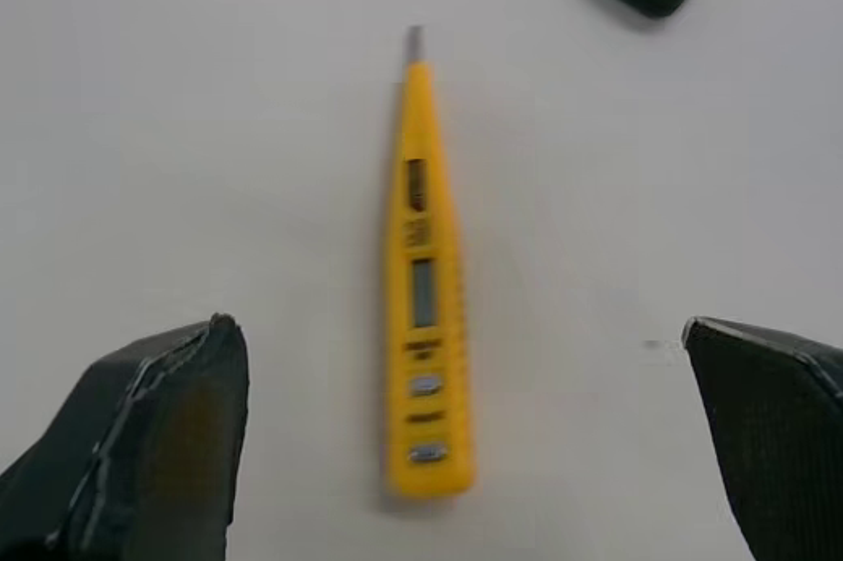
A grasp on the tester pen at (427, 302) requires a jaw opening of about 0.02 metres.
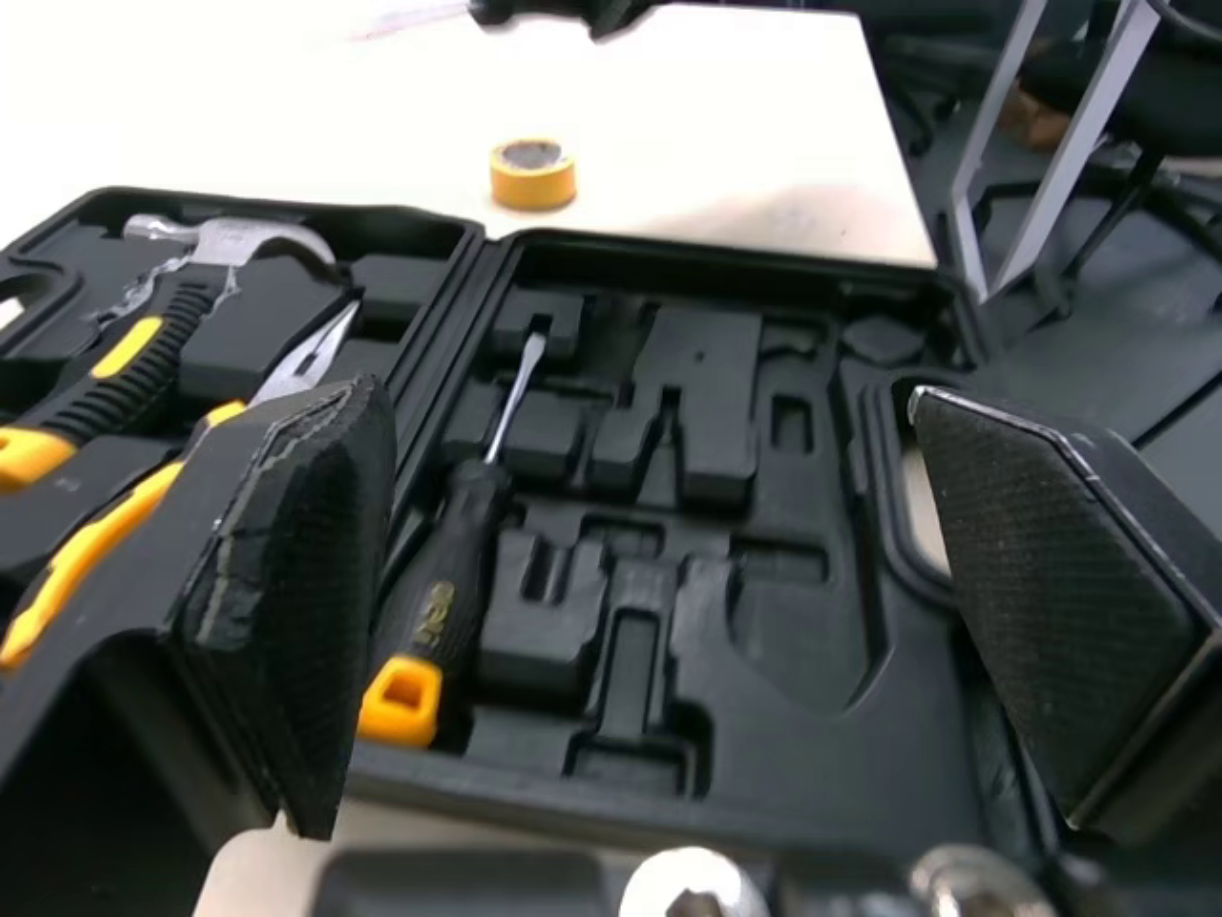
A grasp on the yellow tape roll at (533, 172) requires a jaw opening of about 0.04 metres.
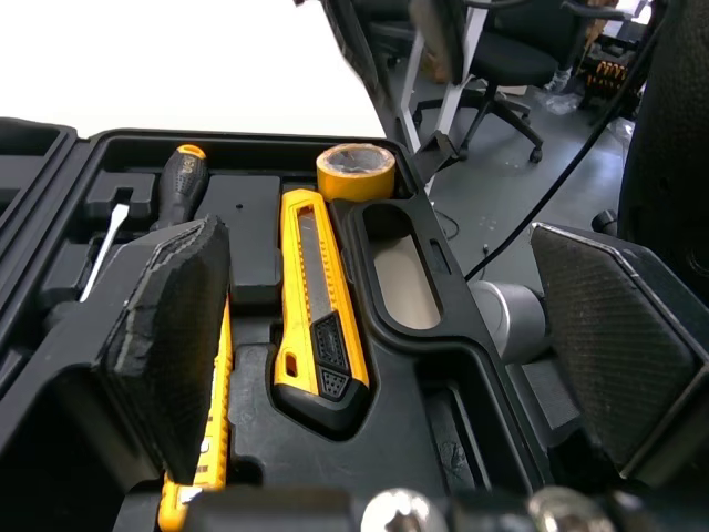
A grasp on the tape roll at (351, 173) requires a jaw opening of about 0.05 metres.
